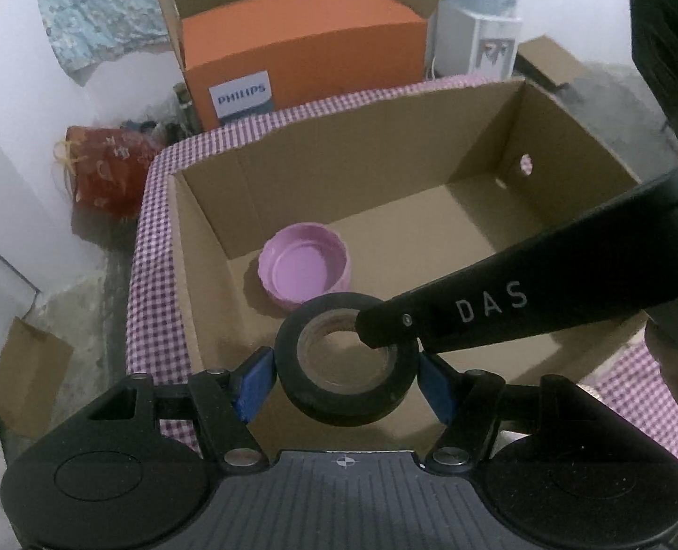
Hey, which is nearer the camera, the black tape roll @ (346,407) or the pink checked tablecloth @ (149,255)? The black tape roll is closest.
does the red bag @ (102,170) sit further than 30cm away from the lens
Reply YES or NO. YES
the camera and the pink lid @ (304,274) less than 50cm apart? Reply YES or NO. YES
